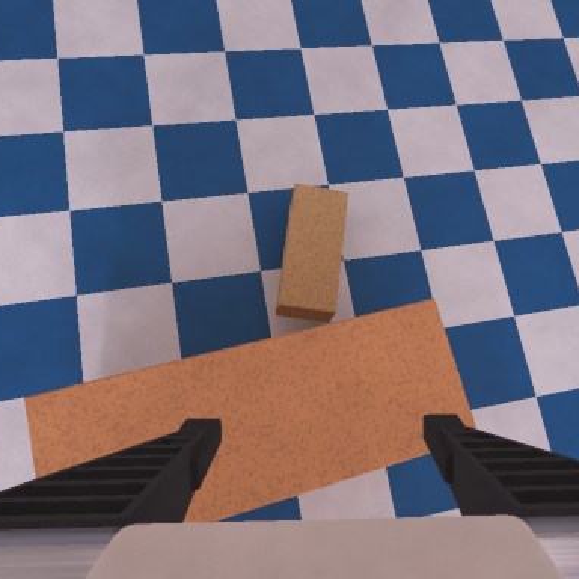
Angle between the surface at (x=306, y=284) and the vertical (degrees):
90°
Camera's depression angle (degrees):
74°
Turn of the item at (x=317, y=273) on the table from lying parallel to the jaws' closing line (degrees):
83°
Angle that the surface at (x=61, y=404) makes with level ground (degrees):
0°
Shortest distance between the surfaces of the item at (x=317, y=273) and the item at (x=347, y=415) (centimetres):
1.8 cm
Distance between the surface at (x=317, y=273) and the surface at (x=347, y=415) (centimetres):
11.5 cm
